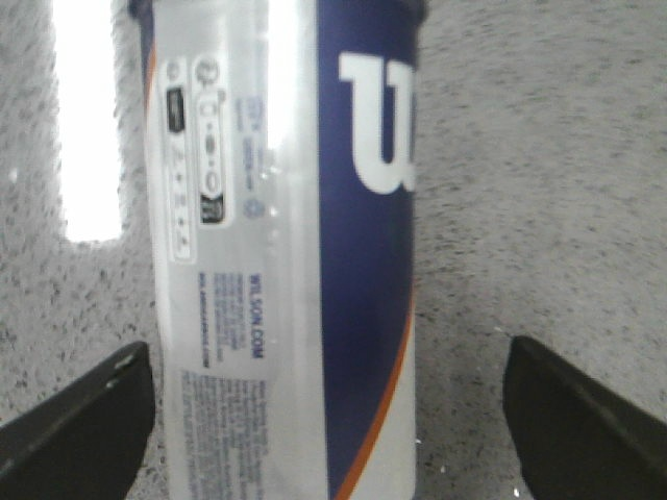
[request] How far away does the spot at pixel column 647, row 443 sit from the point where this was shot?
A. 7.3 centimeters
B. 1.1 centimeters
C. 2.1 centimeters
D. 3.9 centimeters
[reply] A
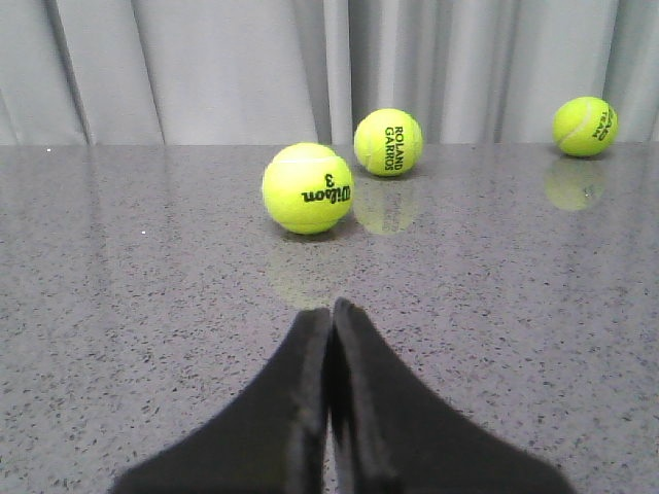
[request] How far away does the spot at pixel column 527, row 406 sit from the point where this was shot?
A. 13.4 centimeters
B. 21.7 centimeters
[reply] B
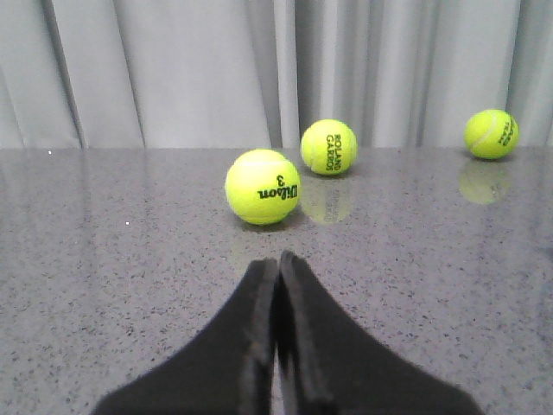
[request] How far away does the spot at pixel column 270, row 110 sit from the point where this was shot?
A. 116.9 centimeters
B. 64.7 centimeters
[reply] B
